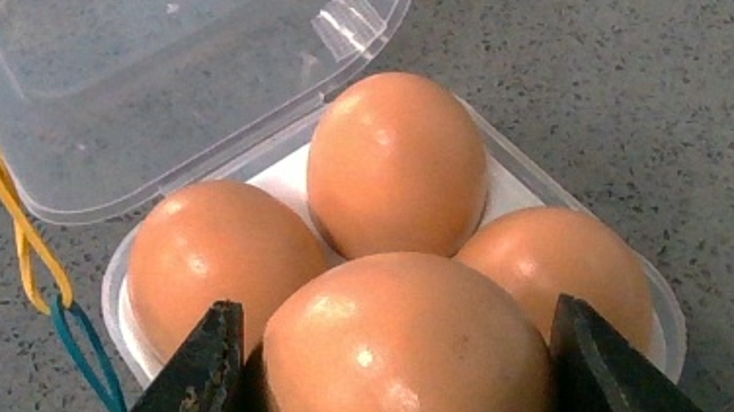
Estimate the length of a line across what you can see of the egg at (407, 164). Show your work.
Physical size: about 4.0 cm
Edges: (309, 164), (487, 164)
Size in pixels = 487 - 309 = 178 px
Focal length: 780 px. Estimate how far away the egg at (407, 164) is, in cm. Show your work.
Depth = focal length * physical size / size in pixels = 780 * 4.0 / 178 = 17.5 cm
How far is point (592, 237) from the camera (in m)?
0.148
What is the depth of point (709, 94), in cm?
24.2
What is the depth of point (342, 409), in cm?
8.5
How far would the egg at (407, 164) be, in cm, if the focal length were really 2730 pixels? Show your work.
Depth = focal length * physical size / size in pixels = 2730 * 4.0 / 178 = 61.3 cm
